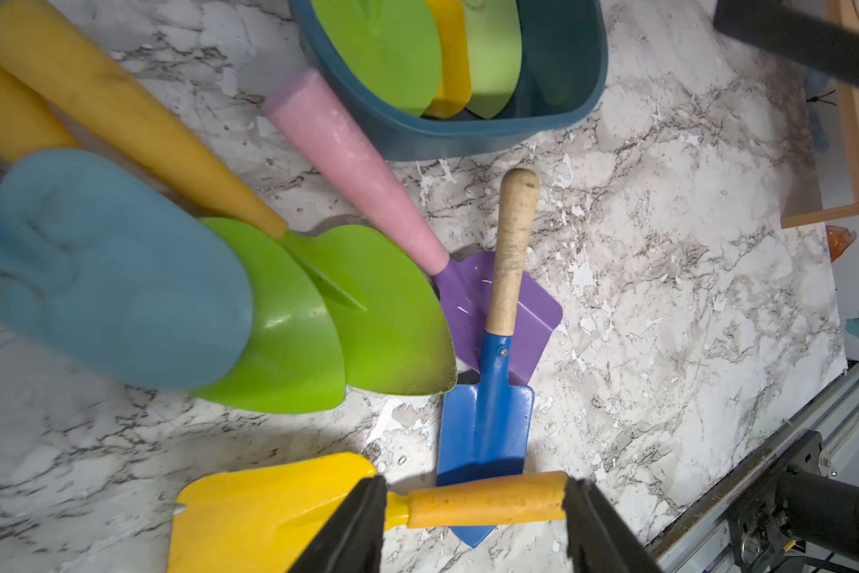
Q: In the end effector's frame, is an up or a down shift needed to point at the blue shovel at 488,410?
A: down
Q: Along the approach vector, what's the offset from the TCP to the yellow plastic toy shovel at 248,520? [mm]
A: 37 mm
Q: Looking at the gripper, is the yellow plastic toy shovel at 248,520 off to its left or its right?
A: left
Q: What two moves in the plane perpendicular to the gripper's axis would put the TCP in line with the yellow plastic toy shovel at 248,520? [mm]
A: 101 mm left, 68 mm down
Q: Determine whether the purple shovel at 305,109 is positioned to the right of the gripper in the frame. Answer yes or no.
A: no
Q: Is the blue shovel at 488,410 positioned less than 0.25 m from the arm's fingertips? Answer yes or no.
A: yes
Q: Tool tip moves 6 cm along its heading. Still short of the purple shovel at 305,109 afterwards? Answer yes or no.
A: yes
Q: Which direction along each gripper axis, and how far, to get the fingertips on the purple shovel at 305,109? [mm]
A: 61 mm left, 86 mm up, 81 mm forward
